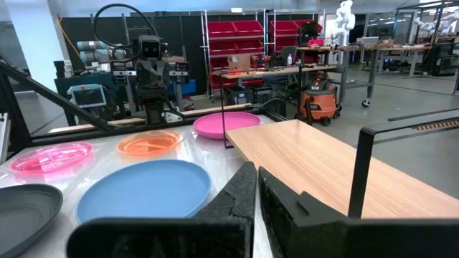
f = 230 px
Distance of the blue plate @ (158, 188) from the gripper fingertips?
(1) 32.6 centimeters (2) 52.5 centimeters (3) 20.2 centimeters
(1) 32.6 centimeters
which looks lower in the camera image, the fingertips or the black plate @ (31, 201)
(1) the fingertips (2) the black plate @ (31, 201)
(2) the black plate @ (31, 201)
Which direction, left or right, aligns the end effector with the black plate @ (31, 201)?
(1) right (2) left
(2) left
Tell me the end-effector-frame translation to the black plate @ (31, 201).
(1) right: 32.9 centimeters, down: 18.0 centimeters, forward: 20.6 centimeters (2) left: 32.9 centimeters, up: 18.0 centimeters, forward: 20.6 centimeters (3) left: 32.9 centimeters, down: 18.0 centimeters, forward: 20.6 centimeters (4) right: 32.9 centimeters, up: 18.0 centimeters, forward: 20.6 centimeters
(3) left: 32.9 centimeters, down: 18.0 centimeters, forward: 20.6 centimeters
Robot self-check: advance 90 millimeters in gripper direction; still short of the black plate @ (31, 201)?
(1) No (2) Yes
(2) Yes
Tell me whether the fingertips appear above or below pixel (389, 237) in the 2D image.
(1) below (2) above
(2) above
